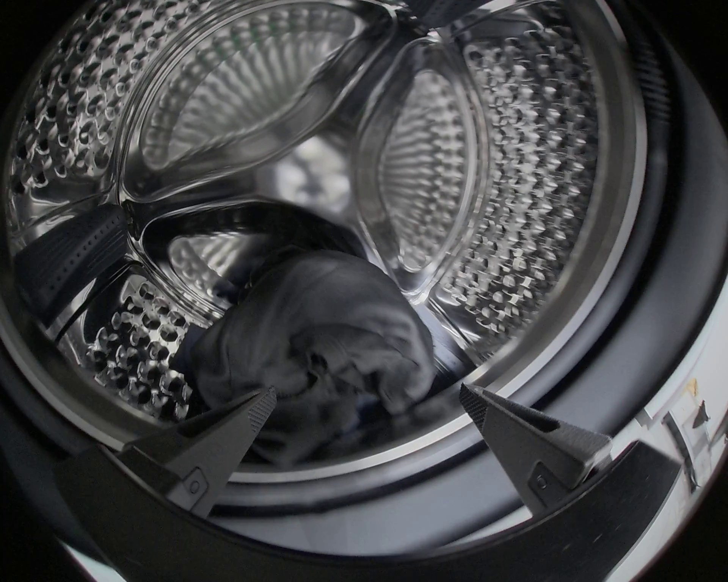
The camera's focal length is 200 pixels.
Assess if the point at (276, 294) is at a larger distance from the camera than the point at (498, 249).
[A] No [B] Yes
A

What is the distance between the point at (298, 333) and the point at (205, 172), measured point to point?
[A] 19.5cm [B] 38.9cm
A

Please report the distance between the lens and the point at (205, 172).
[A] 15.2cm [B] 7.4cm
A

